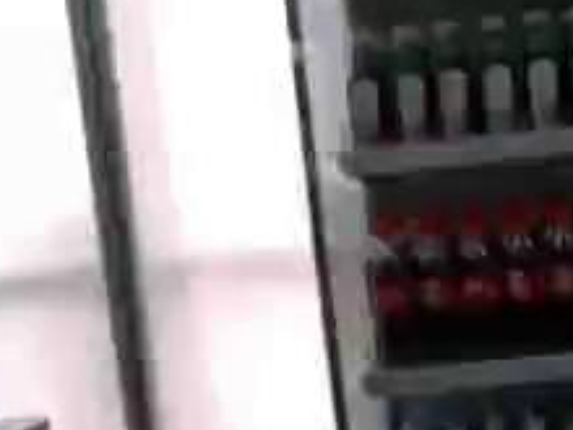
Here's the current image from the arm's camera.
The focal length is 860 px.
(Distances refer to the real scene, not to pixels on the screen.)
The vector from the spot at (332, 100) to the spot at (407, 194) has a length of 1.1 feet.
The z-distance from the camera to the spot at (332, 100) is 4.7 feet.
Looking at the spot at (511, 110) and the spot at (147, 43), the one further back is the spot at (147, 43).
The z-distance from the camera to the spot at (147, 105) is 7.1 feet.
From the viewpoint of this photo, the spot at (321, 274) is 4.3 feet away.
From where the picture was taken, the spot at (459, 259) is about 4.5 feet away.
